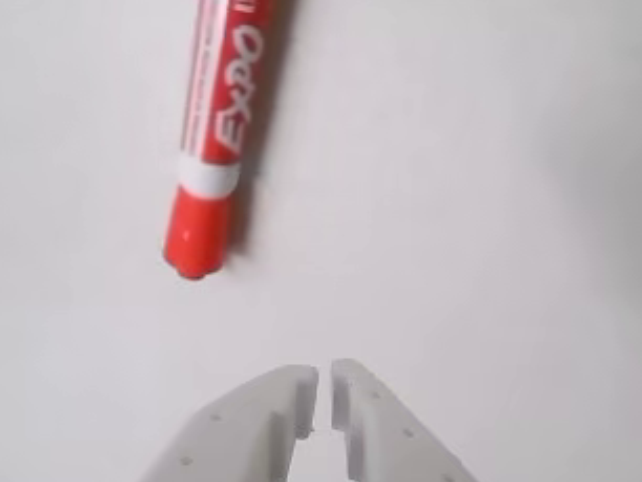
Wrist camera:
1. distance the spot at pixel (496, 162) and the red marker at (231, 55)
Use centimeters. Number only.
6.6
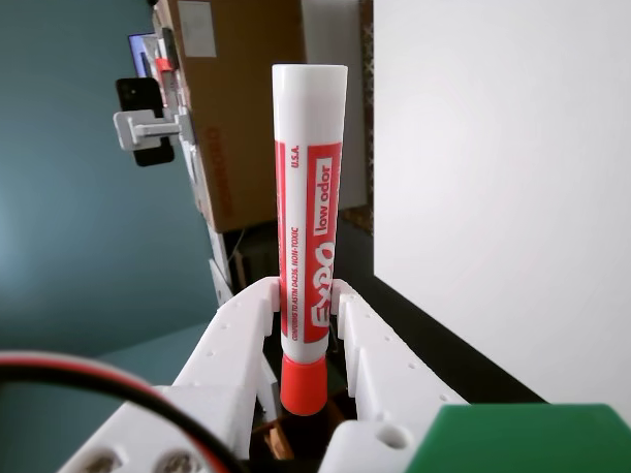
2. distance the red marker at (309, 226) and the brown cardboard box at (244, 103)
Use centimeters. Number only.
67.7
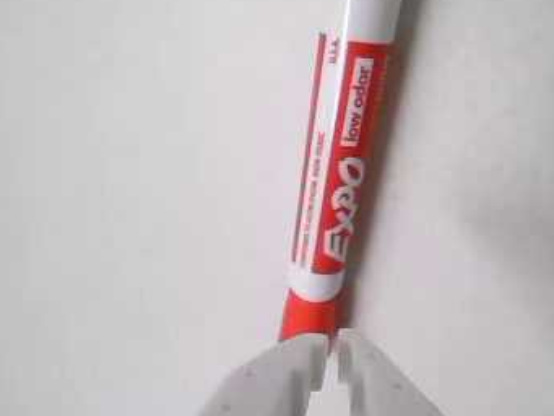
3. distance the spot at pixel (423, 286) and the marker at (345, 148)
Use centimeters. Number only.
5.0
